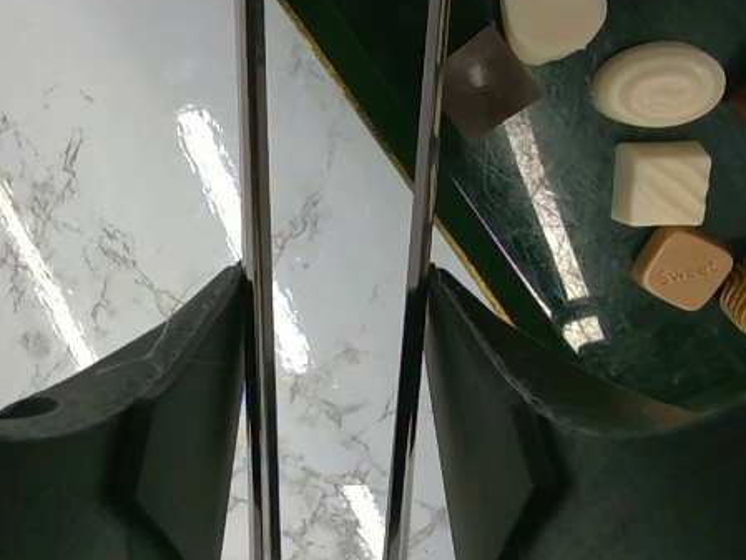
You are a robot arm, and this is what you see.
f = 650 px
Q: If you cut the picture in two and binned the half without the chocolate at column 662, row 83, which half, right or left, did you bin?
A) left B) right
A: A)
Q: Rotating the image by a full turn, which half holds the chocolate at column 662, row 83, right or left?
A) right B) left
A: A)
